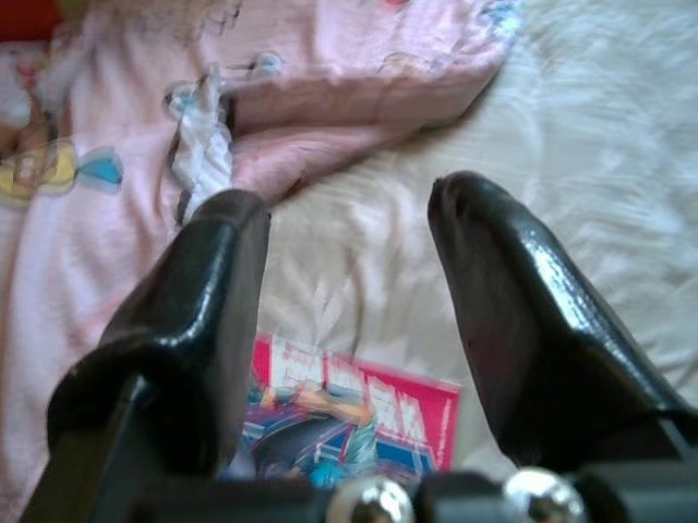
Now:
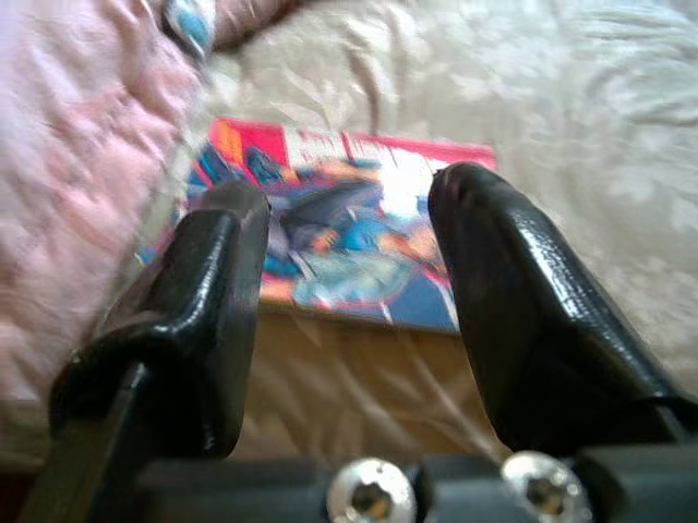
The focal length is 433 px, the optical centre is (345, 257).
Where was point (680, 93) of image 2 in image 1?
[655, 326]
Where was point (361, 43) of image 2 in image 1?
[360, 233]
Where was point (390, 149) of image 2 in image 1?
[367, 378]
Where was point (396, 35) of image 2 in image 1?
[393, 228]
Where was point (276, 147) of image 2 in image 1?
[261, 366]
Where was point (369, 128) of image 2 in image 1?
[352, 341]
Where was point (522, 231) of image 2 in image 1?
on the gripper
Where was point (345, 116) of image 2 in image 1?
[332, 324]
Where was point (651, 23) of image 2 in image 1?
[642, 231]
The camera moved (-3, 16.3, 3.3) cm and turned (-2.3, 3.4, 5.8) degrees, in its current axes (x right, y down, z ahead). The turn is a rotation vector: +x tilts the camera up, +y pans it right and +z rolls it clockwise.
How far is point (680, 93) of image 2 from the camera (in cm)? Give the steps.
Same point in image 1: (655, 326)
Lens distortion: small
Without the rotation = (655, 326) rotated by (2.3, -3.4, -5.8) degrees = (621, 277)
Parallax in y = 277 - 93 = 184 px
Pixels from centre = 277 - 257 = 20 px
Depth = (focal length * move down - pixels from centre * move ahead) / parallax = (433 * 16.3 - 20 * 3.3) / 184 = (7057.9 - 66) / 184 = 6991.9 / 184 = 38.0 cm
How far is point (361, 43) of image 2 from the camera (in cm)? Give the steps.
Same point in image 1: (360, 233)
Lens distortion: small
Without the rotation = (360, 233) rotated by (2.3, -3.4, -5.8) degrees = (331, 215)
Parallax in y = 215 - 43 = 172 px
Pixels from centre = 215 - 257 = -42 px
Depth = (focal length * move down - pixels from centre * move ahead) / parallax = (433 * 16.3 - (-42) * 3.3) / 172 = (7057.9 - (-138.6)) / 172 = 7196.5 / 172 = 41.8 cm
